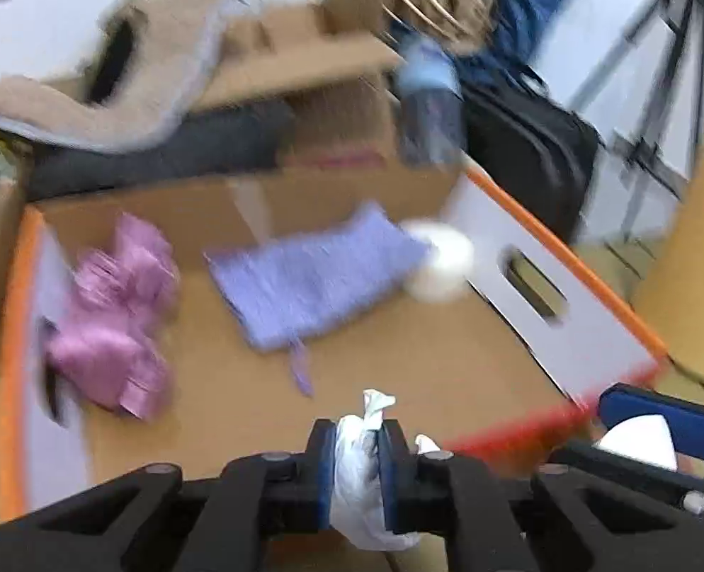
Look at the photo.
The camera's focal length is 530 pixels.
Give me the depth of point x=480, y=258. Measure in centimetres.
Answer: roughly 39.1 centimetres
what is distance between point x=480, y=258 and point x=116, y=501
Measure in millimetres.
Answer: roughly 343 millimetres
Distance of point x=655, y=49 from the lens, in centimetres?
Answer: roughly 104.2 centimetres
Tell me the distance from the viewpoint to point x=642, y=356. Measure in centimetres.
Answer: roughly 26.9 centimetres
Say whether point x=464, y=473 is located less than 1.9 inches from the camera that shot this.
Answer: no
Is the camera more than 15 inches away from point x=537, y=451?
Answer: no
